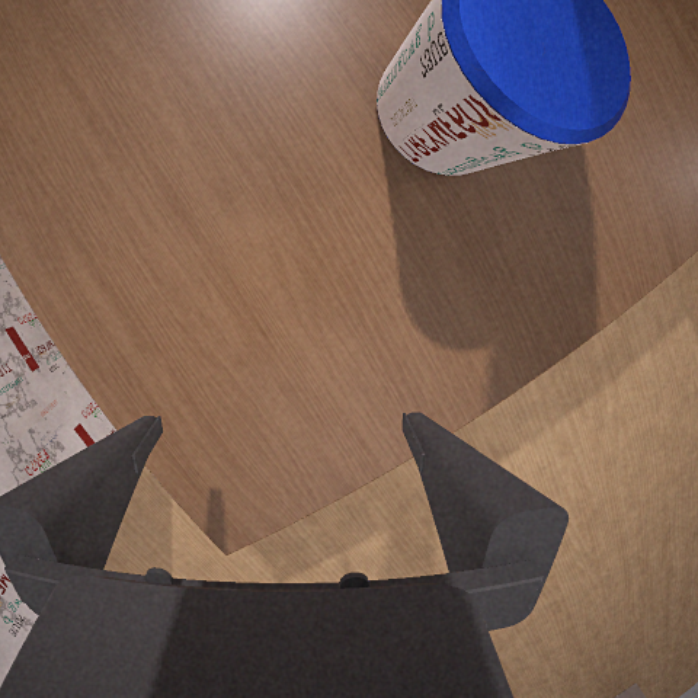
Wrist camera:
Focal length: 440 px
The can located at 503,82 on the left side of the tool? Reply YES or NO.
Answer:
NO
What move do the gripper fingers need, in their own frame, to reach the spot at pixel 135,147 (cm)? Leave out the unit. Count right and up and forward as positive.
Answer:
(-8.0, 10.9, 9.1)
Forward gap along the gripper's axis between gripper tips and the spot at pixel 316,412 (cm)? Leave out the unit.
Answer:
8.9
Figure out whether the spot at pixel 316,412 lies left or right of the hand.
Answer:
right
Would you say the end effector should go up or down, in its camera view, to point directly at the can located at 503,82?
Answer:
up
